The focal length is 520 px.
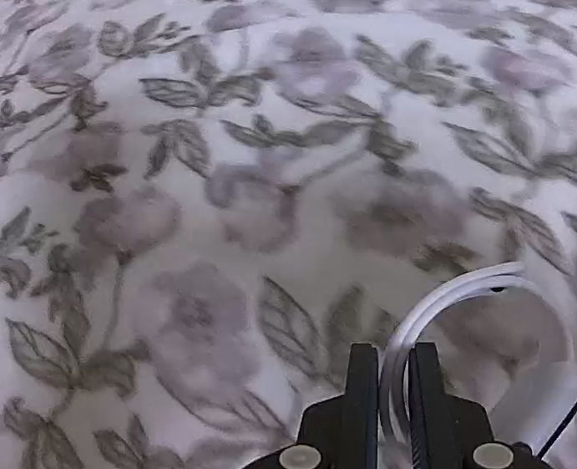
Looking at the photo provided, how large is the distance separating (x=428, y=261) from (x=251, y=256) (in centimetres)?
9.5

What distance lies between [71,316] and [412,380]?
21.9cm

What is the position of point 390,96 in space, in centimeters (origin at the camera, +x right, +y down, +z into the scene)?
(6.4, -9.0, 31.9)

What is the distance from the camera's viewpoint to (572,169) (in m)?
0.285

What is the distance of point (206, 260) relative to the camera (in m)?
0.275

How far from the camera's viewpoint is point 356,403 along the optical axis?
0.315 feet

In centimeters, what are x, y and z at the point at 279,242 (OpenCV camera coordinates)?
(-0.5, 0.4, 27.7)

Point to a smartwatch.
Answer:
(470, 288)

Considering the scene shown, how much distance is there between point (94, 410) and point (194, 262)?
96 mm

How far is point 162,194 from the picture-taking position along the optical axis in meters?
0.297

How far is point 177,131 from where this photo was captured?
1.030 ft

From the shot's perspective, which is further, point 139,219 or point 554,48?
point 554,48

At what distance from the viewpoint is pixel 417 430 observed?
91mm

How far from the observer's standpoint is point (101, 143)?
31.6cm

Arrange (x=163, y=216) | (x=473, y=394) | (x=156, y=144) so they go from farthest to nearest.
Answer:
(x=156, y=144) → (x=163, y=216) → (x=473, y=394)

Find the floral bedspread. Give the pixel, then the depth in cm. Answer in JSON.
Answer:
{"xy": [138, 155], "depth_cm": 31.0}

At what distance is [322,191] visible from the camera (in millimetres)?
290

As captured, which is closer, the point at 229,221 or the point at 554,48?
the point at 229,221

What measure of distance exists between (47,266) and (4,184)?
3.03 inches
